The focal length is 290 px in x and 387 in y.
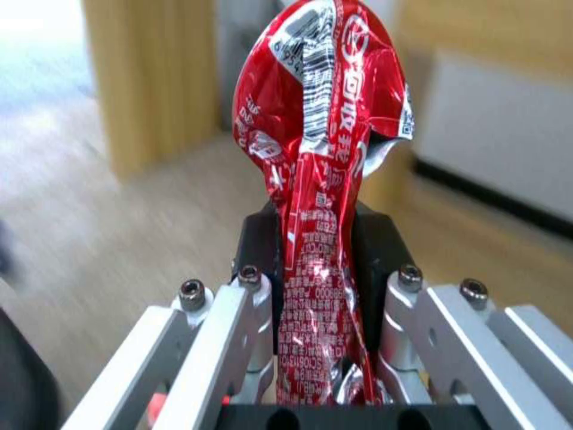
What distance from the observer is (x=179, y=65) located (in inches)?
32.61

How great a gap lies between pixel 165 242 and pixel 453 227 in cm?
68.9

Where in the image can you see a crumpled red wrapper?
[322,156]

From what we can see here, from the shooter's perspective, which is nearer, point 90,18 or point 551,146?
point 90,18

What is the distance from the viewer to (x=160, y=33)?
754 mm

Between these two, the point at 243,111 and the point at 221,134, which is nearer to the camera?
the point at 243,111

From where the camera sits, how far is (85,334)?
0.528 metres

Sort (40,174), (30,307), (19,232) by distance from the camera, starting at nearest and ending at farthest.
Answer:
1. (30,307)
2. (19,232)
3. (40,174)

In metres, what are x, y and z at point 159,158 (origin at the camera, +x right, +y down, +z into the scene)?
(-0.381, -0.128, 0.862)

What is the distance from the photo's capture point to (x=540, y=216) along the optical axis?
83.4cm

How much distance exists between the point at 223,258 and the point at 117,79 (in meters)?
0.416

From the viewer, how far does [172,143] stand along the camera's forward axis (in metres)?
0.883

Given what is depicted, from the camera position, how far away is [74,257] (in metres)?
0.649

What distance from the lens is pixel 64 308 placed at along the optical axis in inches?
22.01

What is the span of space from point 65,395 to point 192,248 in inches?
12.33

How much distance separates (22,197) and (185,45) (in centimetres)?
53.9

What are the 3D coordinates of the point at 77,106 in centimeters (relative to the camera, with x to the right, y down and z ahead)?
(-88.6, -35.0, 121.8)

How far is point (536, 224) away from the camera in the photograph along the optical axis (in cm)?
84.7
